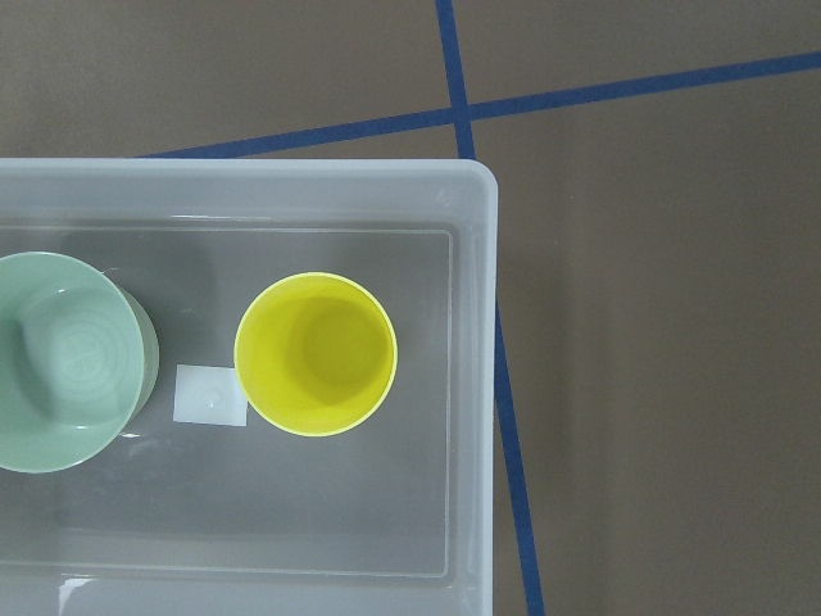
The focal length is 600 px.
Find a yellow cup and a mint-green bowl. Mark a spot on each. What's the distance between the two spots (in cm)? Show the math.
Yellow cup: at (316, 354), depth ~ 35.6 cm
Mint-green bowl: at (59, 365), depth ~ 36.6 cm
Difference across the image ~ 16.0 cm
Depth difference = 36.6 - 35.6 = 1.0 cm
Total distance = sqrt(difference across the image**2 + depth difference**2) = sqrt(16.0**2 + 1.0**2) = 16.0 cm
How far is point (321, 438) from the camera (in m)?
0.361
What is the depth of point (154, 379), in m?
0.353
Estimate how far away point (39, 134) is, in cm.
37.3
